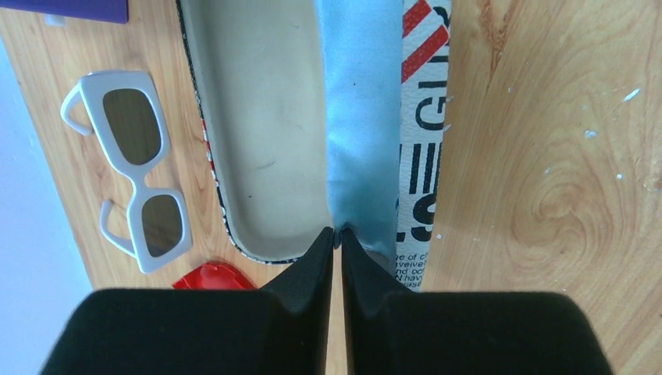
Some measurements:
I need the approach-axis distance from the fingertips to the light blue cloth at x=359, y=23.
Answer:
Close to 0.036 meters.
